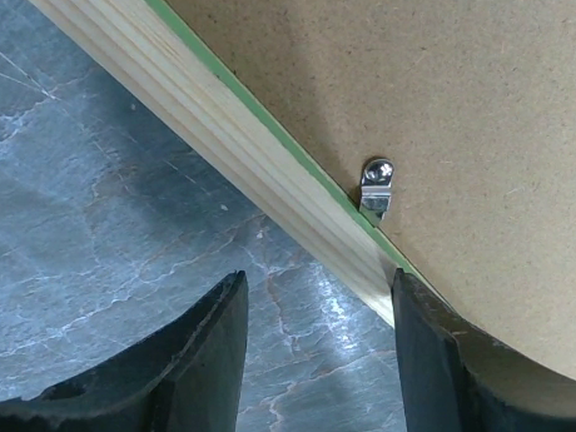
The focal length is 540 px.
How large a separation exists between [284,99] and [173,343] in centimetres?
5.9

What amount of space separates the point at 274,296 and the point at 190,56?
0.09 metres

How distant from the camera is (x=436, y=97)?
12.5 cm

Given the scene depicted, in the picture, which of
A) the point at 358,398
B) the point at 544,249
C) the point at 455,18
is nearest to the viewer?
the point at 455,18

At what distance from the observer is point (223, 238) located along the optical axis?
160mm

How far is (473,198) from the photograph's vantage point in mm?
146

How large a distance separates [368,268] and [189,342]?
6.4 centimetres

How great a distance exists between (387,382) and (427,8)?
157mm

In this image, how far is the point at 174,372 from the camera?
8.3 centimetres

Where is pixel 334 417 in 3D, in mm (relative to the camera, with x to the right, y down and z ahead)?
(21, 87, 234)

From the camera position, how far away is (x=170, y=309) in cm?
17.8

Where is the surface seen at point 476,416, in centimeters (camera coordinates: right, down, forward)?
(2.4, 2.5, 6.6)

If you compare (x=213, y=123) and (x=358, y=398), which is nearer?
(x=213, y=123)

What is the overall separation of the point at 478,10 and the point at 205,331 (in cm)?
8.6

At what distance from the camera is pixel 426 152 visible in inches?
5.33

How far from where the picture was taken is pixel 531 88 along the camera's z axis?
0.409 feet

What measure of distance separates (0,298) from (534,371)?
150mm

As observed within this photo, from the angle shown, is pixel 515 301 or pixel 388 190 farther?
pixel 515 301

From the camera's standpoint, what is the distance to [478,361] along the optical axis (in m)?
0.08

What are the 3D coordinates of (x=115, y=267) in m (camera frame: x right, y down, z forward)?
(-0.050, 0.015, 0.164)

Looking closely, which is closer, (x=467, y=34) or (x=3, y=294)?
(x=467, y=34)

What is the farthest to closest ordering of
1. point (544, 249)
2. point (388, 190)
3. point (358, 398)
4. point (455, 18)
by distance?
point (358, 398) → point (544, 249) → point (388, 190) → point (455, 18)

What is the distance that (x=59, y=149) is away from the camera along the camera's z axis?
0.14m
